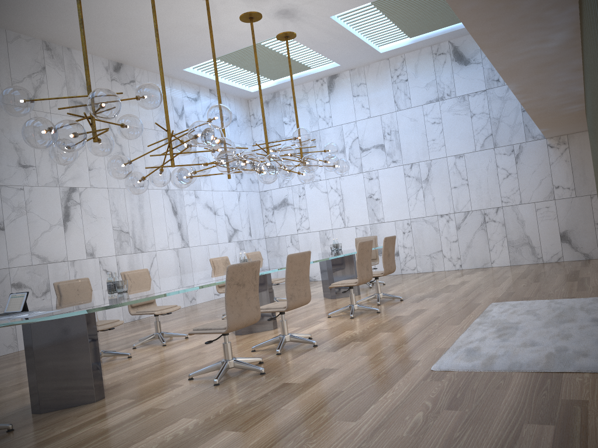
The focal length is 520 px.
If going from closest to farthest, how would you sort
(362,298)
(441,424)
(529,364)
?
(441,424) → (529,364) → (362,298)

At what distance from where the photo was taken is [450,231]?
450 inches

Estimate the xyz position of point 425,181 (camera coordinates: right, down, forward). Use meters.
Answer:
(2.85, -0.95, 11.66)

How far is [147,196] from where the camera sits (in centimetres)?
1033

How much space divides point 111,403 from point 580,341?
152 inches

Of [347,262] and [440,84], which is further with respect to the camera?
[440,84]

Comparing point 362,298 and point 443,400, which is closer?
point 443,400

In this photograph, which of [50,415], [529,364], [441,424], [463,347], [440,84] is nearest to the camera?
[441,424]

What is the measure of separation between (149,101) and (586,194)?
861 cm

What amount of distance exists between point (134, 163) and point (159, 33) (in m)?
2.53

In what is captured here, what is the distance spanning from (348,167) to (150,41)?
4282 mm

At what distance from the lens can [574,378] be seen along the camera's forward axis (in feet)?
11.1

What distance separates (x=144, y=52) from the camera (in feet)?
32.1

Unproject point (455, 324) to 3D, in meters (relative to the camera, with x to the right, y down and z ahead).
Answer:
(1.70, 1.09, 5.63)

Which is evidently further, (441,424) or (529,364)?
(529,364)

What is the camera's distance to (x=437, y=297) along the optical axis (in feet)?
25.3

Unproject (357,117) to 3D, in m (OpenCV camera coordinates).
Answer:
(1.40, -2.55, 12.40)

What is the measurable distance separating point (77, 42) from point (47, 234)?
11.1ft

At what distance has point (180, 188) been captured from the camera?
667cm

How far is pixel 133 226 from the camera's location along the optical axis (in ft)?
32.6

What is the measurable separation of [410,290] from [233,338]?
3725 millimetres

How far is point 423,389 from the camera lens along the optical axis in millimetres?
3573

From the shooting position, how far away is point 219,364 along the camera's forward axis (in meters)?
4.70
